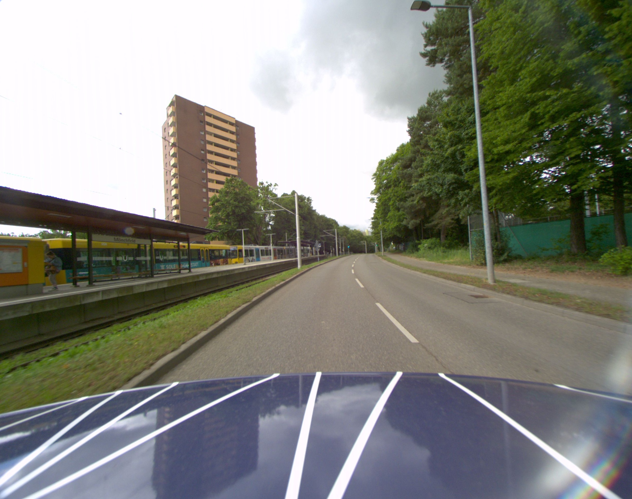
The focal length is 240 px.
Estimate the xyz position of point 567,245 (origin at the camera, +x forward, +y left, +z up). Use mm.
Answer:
(12178, -13004, 181)

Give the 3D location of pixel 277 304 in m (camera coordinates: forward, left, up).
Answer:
(7.75, 1.25, -1.79)

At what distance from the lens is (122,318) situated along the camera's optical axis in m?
9.15

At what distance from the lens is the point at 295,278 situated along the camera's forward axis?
1388cm

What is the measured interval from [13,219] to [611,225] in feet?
80.0

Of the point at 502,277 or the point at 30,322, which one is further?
the point at 502,277

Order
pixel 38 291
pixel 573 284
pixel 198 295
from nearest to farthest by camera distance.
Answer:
pixel 573 284 < pixel 38 291 < pixel 198 295

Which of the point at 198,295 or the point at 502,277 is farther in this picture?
the point at 198,295

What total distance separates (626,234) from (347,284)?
12952mm

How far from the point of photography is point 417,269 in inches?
580

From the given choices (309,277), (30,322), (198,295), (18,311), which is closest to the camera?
(18,311)

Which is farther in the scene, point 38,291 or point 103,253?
point 103,253

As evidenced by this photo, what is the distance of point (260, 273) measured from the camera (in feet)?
79.0

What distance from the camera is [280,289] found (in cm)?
1042

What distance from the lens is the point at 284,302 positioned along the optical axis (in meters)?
8.05

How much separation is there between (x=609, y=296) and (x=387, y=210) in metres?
29.8

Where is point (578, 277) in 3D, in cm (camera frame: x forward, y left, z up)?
(812, -909, -96)

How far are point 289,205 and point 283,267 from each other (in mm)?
42182

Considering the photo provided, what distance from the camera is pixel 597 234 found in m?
10.6

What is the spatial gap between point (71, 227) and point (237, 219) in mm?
33429

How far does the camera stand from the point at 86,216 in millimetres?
9584

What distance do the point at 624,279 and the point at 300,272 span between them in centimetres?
1448

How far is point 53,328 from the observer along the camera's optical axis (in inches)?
292
